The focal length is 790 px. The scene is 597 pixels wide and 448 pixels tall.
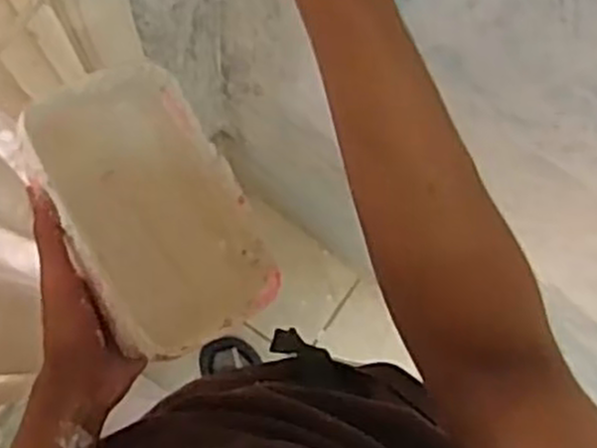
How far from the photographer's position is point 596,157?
2.078ft

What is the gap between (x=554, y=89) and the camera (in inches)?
23.00

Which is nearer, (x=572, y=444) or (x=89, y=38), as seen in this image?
(x=572, y=444)

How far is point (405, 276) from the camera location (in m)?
0.42

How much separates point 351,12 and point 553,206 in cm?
46.8

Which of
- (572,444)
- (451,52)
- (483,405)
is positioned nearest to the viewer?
(572,444)

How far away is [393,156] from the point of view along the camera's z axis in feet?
1.31

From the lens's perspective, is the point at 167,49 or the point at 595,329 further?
the point at 595,329

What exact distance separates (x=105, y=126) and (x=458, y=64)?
0.29m

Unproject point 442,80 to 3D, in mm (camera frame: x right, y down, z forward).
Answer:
(125, -124, 687)

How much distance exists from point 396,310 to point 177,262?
0.597ft

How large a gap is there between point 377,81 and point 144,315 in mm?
248

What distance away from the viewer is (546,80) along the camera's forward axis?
0.58 m

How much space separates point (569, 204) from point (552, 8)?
288 mm

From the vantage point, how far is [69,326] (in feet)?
1.67

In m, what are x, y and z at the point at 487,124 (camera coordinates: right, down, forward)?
(0.172, -0.091, 0.723)

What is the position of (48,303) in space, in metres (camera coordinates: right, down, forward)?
(-0.161, 0.051, 0.503)

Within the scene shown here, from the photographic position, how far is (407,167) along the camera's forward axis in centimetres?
39.9

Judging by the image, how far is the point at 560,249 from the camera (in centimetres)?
86.3

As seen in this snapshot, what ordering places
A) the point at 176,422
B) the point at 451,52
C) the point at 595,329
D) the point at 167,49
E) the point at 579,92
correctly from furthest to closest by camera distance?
the point at 595,329 > the point at 167,49 > the point at 451,52 > the point at 579,92 > the point at 176,422

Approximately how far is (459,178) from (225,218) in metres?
0.19

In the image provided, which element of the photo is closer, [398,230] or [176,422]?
[398,230]

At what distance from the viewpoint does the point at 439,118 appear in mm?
403
